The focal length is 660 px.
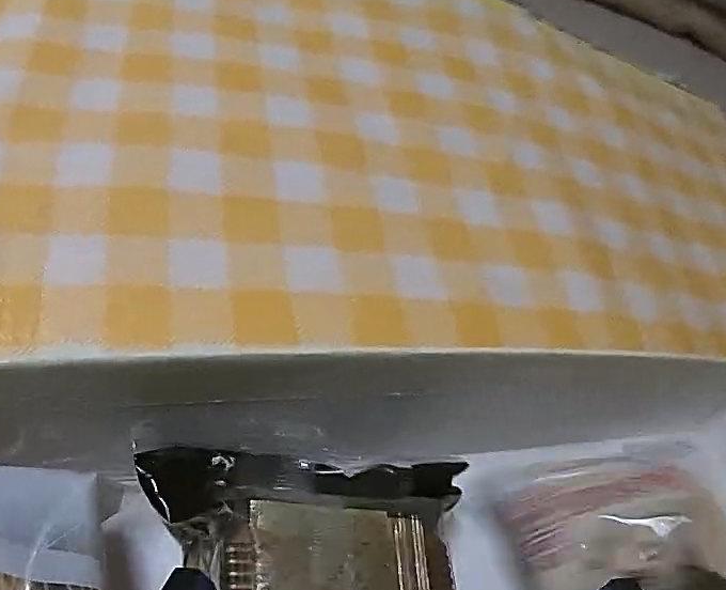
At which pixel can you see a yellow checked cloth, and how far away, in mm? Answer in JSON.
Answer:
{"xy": [187, 148], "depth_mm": 209}

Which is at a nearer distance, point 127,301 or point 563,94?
point 127,301

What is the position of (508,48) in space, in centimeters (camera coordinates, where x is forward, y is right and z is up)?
(32.2, 7.0, 12.5)

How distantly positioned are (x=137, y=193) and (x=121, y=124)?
0.030 meters

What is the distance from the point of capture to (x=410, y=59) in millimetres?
283

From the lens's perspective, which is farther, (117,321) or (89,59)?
(89,59)

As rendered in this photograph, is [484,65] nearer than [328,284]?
No

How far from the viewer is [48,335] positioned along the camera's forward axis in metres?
0.156

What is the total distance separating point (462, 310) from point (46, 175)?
132mm

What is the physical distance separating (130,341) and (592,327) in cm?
15.2

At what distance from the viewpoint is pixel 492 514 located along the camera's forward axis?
0.186 m

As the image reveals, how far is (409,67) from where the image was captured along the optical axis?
279 mm

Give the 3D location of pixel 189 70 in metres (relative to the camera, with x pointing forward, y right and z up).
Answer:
(0.231, -0.062, 0.082)

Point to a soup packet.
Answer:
(616, 554)

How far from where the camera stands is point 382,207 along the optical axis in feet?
0.735

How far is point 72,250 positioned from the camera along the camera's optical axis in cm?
17.2

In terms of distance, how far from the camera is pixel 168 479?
0.484ft

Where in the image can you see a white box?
[240,379]

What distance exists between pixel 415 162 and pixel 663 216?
0.423 feet

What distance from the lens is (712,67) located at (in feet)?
1.832
